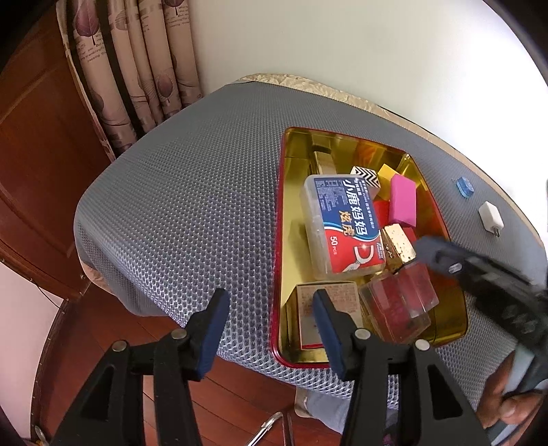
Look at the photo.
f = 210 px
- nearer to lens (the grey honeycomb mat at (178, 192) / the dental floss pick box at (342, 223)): the dental floss pick box
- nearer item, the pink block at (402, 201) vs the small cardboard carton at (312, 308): the small cardboard carton
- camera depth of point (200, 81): 60.2 cm
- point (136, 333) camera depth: 64.1 cm
